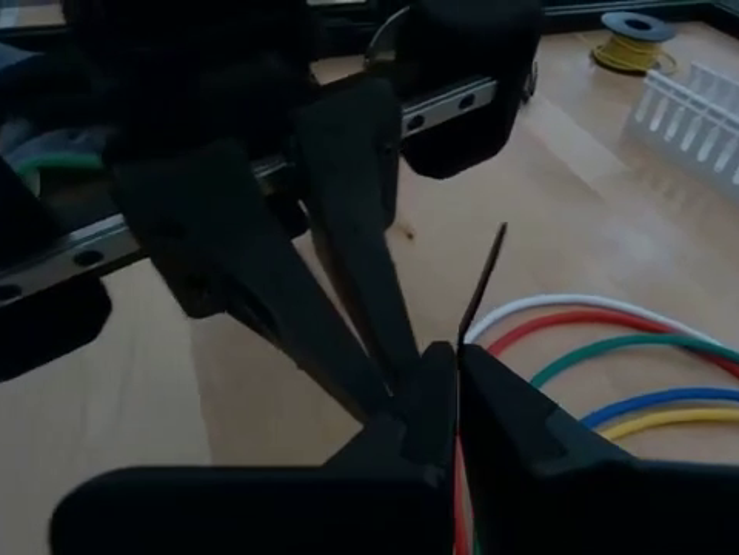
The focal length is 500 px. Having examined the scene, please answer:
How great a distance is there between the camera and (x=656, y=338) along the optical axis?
9.33 inches

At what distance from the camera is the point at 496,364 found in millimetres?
91

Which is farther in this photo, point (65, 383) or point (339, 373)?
point (65, 383)

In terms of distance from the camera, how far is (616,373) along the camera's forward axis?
0.23m

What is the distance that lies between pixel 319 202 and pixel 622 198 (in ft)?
0.88

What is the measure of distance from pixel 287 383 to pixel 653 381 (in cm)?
17.0

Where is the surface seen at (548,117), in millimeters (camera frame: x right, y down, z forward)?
(146, -129, 398)

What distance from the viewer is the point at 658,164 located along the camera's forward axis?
13.95 inches

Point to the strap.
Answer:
[474, 304]

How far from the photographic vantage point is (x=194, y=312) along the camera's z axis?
5.97 inches

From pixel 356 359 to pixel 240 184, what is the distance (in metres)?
0.05

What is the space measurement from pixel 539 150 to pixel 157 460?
31.0 centimetres

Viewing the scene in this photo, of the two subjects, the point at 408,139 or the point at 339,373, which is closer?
the point at 339,373

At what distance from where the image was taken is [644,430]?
21.2 cm

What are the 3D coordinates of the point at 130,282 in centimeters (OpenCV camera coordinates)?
(-12.2, 0.3, 26.4)

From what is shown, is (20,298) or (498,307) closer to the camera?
(20,298)

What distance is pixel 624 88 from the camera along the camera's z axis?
441 mm

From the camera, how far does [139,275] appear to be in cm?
26.9
